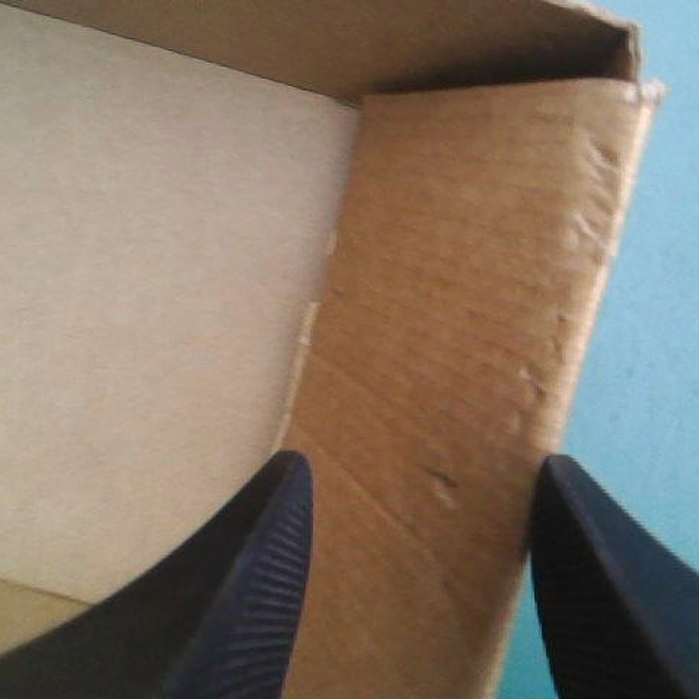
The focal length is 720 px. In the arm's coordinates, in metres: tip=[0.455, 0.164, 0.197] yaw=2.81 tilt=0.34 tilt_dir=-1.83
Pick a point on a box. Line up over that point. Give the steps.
Box: pixel (340, 258)
Where the gripper would land: (424, 471)
Offset right in the picture ≈ -0.025 m
Offset up in the picture ≈ 0.046 m
Picture right, in the arm's axes = (cos(yaw), sin(yaw)) = (cos(2.81), sin(2.81)) = (-0.946, 0.326)
Picture up, in the arm's axes = (-sin(yaw), cos(yaw)) = (-0.326, -0.946)
Move = offset right × picture right + offset up × picture up = -0.025 × (-0.946, 0.326) + 0.046 × (-0.326, -0.946) = (0.009, -0.052) m
Goal = tip + move = (0.455, 0.164) + (0.009, -0.052) = (0.464, 0.112) m
Length of the move = √(0.009² + (-0.052)²) = 0.053 m
Lined up before the move (within 0.02 m)? 0.053 ≥ 0.02, so no
